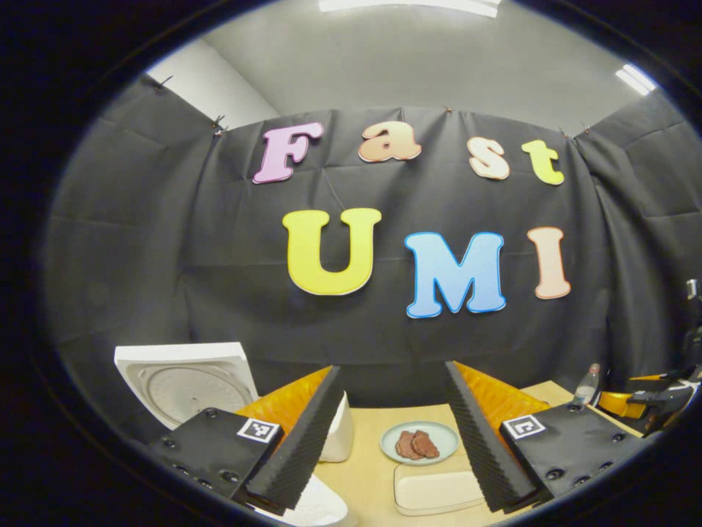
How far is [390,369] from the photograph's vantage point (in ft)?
2.511

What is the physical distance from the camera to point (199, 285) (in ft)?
2.824

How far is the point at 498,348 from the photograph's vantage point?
27.55 inches

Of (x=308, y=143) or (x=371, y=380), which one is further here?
(x=308, y=143)

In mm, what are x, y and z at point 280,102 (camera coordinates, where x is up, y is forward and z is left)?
(2034, 1951, 898)

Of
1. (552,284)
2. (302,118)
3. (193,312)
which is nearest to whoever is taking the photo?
(552,284)

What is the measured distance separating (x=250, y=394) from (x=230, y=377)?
5.9 cm

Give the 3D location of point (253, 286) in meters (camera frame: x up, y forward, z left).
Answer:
(-0.099, 0.854, 0.384)

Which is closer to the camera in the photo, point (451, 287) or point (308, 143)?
point (451, 287)

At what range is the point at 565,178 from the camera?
0.691 m

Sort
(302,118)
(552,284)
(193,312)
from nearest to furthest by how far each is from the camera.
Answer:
(552,284), (193,312), (302,118)

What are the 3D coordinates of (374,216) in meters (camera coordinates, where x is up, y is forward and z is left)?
(0.195, 0.833, -0.083)

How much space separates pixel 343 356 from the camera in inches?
31.20

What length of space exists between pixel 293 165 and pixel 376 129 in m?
0.407

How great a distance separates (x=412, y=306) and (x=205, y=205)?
1033 mm

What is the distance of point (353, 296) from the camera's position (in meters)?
0.812

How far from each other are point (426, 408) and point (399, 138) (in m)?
1.230

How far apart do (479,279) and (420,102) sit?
2270 millimetres

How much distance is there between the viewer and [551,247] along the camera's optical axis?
685mm

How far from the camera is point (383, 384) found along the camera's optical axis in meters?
0.763

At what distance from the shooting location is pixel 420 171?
820 millimetres

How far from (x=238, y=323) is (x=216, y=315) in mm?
116

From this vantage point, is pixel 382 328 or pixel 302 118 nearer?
pixel 382 328
